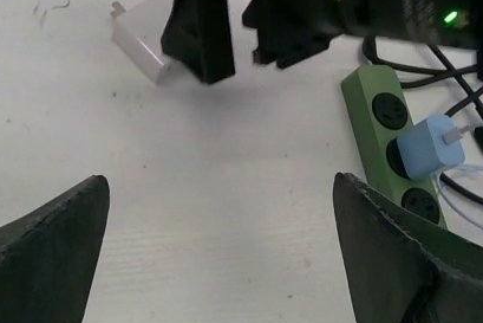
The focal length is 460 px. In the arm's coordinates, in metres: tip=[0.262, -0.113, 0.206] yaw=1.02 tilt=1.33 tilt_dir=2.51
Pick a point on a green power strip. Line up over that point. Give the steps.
Green power strip: pixel (372, 90)
Where the gripper would land: (143, 268)
Gap right in the image ≈ 0.187 m
Gap up in the image ≈ 0.157 m
Image right, in the arm's axes = (cos(yaw), sin(yaw)) = (cos(1.02), sin(1.02)) = (0.523, 0.852)
Image up, in the arm's axes = (-sin(yaw), cos(yaw)) = (-0.852, 0.523)
Move = gap right × image right + gap up × image up = 0.187 × (0.523, 0.852) + 0.157 × (-0.852, 0.523) = (-0.036, 0.241) m
Target = tip + move = (0.262, -0.113) + (-0.036, 0.241) = (0.226, 0.128) m
Length of the move = √((-0.036)² + 0.241²) = 0.244 m
Lined up before the move (within 0.02 m)? 0.244 ≥ 0.02, so no
